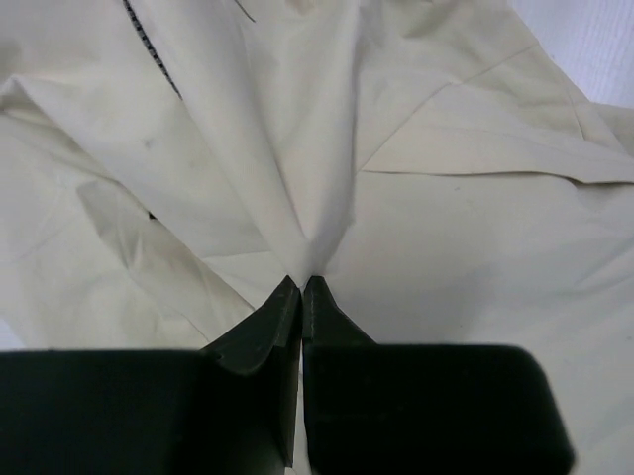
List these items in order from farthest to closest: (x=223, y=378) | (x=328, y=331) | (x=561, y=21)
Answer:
(x=561, y=21), (x=328, y=331), (x=223, y=378)

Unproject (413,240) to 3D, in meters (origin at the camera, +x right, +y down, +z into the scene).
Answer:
(0.053, -0.001, 0.220)

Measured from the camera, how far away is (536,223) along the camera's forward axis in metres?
0.22

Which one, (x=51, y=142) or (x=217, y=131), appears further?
(x=51, y=142)

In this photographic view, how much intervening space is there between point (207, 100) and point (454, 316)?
0.17 m

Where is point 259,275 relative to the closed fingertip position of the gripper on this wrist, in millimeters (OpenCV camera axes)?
(-28, 2, 68)

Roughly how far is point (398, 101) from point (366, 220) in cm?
6.8

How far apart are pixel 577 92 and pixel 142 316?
0.28 metres

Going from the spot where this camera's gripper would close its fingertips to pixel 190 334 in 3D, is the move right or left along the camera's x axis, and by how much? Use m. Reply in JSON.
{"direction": "left", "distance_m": 0.069}

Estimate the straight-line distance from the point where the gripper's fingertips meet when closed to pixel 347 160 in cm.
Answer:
8.7

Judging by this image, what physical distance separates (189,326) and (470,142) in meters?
0.19

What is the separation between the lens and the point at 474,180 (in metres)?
0.22

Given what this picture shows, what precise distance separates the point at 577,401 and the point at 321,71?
23.7 cm

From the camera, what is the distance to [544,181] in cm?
21.9

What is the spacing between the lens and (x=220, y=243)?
0.718ft

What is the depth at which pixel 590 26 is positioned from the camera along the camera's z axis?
0.23 metres

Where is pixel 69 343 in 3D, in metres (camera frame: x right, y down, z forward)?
(-0.150, 0.061, 0.230)

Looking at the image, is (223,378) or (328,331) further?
(328,331)

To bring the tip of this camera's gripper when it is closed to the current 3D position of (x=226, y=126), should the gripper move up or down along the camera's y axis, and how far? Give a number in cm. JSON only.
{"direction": "up", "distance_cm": 7.3}

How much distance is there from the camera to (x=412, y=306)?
22.0 centimetres

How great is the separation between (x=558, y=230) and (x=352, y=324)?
176 mm

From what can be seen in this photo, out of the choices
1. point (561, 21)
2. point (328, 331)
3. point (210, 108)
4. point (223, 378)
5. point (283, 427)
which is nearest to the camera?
point (223, 378)

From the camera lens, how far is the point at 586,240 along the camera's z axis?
0.21 metres

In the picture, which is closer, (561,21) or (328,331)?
(328,331)

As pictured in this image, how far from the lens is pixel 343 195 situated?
21.1 cm

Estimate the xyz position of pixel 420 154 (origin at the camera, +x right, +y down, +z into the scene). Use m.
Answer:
(0.056, -0.049, 0.214)

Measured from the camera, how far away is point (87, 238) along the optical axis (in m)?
0.23
